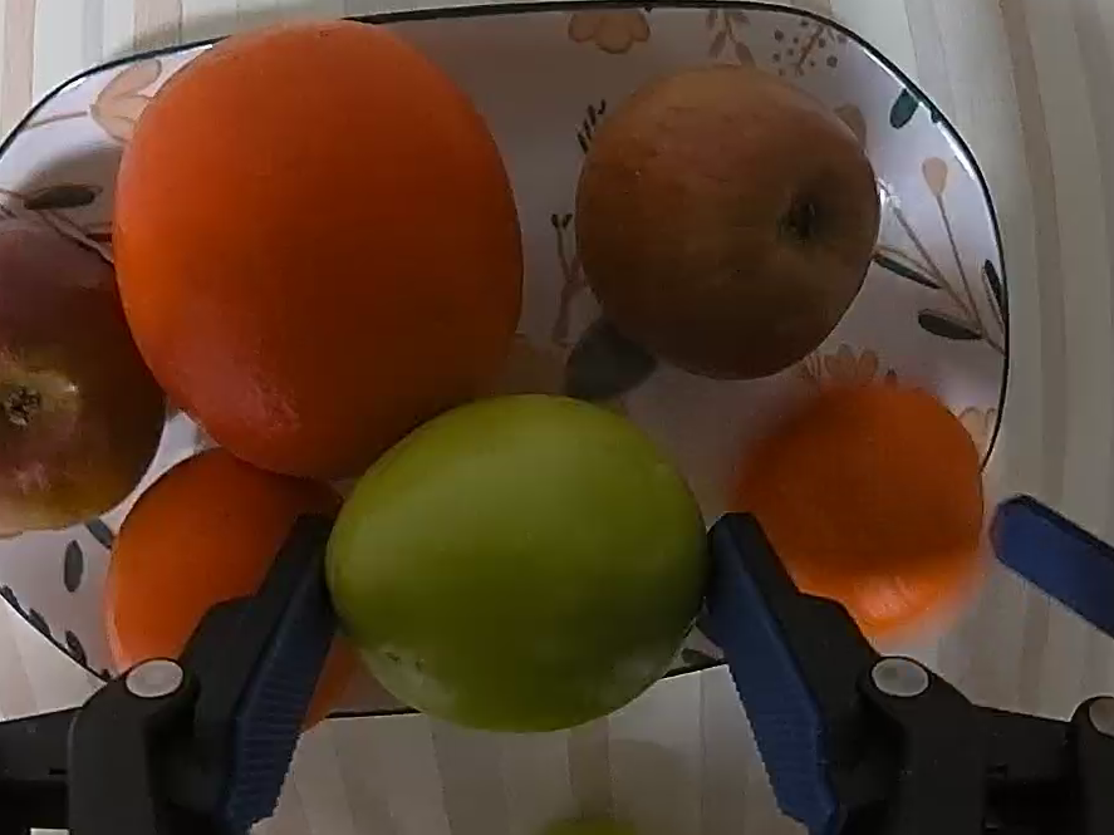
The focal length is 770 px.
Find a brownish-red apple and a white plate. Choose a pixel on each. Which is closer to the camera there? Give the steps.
Brownish-red apple: pixel (724, 220), depth ~ 12.5 cm
White plate: pixel (931, 126), depth ~ 17.0 cm
Compare the depths: 12.5 < 17.0
Closer to the camera: brownish-red apple
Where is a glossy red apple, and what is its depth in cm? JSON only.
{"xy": [20, 383], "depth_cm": 11.7}
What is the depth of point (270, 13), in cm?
18.0
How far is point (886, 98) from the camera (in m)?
0.171
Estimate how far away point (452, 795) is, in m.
0.196
